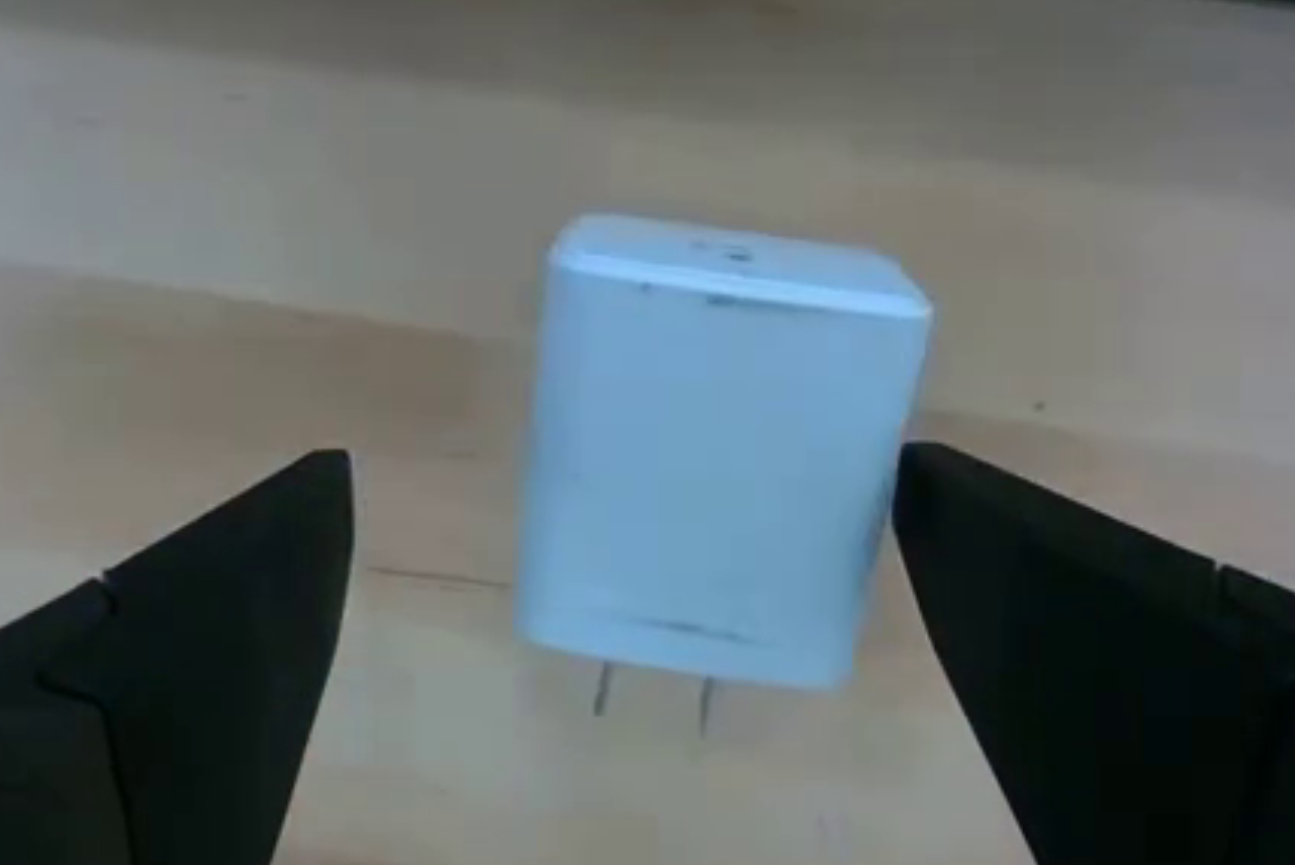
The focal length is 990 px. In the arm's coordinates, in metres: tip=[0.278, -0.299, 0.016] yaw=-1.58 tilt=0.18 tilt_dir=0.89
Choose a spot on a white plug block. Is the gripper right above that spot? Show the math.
White plug block: at (720, 450)
Spot straight below the gripper: (652, 501)
Offset right in the image ≈ 0.007 m
Offset up in the image ≈ 0.009 m
Image right, in the arm's axes = (cos(yaw), sin(yaw)) = (cos(-1.58), sin(-1.58)) = (-0.009, -1.000)
Image up, in the arm's axes = (-sin(yaw), cos(yaw)) = (1.000, -0.009)
Move = offset right × image right + offset up × image up = 0.007 × (-0.009, -1.000) + 0.009 × (1.000, -0.009) = (0.009, -0.007) m
Goal = tip + move = (0.278, -0.299) + (0.009, -0.007) = (0.287, -0.306) m
Length of the move = √(0.009² + (-0.007)²) = 0.011 m
Lined up (within 0.02 m)? 0.011 < 0.02, so yes
